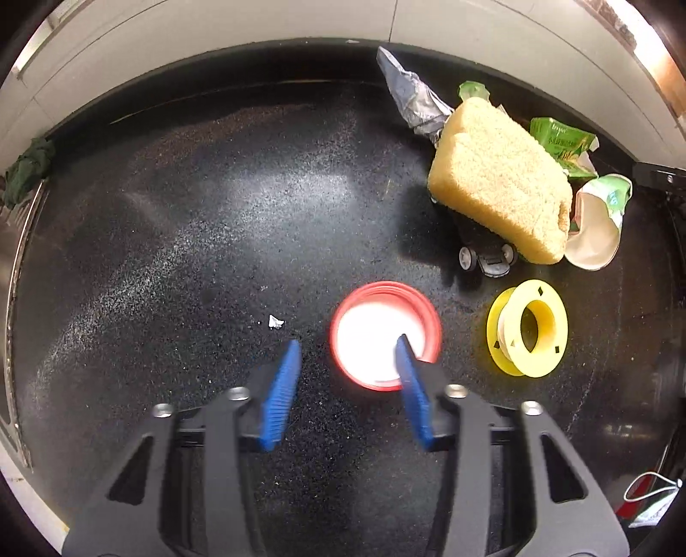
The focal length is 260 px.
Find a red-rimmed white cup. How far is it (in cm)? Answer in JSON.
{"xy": [385, 335], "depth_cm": 11.5}
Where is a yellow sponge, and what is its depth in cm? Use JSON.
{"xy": [502, 179], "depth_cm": 10.2}
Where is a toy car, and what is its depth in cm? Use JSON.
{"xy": [488, 257], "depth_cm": 12.5}
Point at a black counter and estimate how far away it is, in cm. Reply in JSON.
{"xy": [215, 214], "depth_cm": 13.9}
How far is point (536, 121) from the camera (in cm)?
13.3
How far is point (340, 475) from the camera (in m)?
0.106
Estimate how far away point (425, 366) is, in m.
0.090
